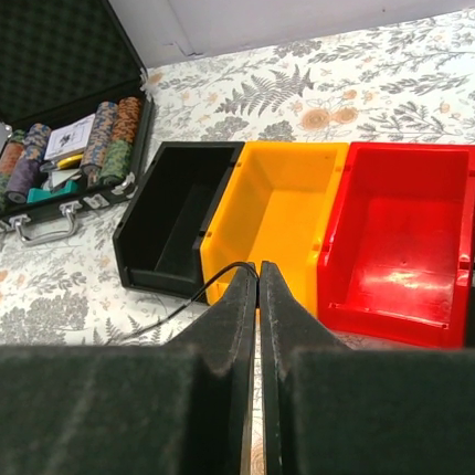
> Tell me how long the red bin at pixel (393, 267) is, end to end.
a. 0.180 m
b. 0.111 m
a
> check: width of the red bin at pixel (393, 267) < 0.06 m?
a. No
b. Yes
a
> Check which of the black bin at pixel (158, 235) and the poker-chip case is farther from the camera.
a. the black bin
b. the poker-chip case
b
> What's farther from the viewpoint: the yellow bin at pixel (271, 218) or the red bin at pixel (393, 267)?
a. the yellow bin
b. the red bin
a
> need distance the yellow bin at pixel (271, 218) to the poker-chip case at pixel (38, 42)
a. 1.031 m
b. 0.235 m
c. 2.161 m
d. 0.492 m
d
